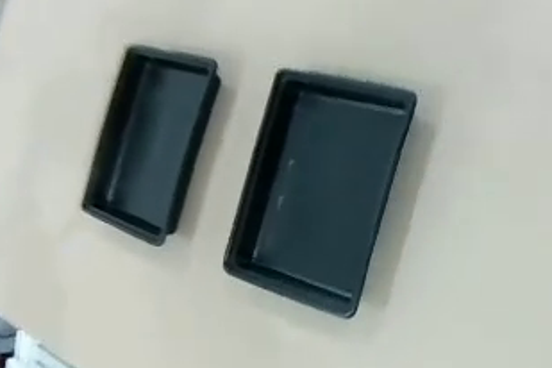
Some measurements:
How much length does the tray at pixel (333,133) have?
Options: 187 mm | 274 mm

187 mm

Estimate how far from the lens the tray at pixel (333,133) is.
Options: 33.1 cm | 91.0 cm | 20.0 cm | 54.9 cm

54.9 cm

